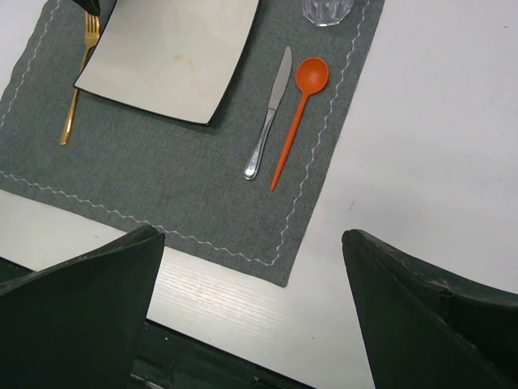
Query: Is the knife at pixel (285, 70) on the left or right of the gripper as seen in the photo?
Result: right
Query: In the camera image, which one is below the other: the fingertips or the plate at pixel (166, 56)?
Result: the fingertips
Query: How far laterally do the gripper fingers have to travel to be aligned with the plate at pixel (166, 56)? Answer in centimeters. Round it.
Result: 12cm left
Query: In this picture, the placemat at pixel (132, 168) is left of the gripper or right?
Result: left
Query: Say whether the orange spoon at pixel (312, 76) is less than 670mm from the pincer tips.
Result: yes
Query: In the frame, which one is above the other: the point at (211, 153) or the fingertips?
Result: the point at (211, 153)
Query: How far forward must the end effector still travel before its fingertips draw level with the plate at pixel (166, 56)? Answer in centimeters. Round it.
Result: about 34cm
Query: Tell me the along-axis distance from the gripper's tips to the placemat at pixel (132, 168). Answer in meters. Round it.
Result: about 0.22m
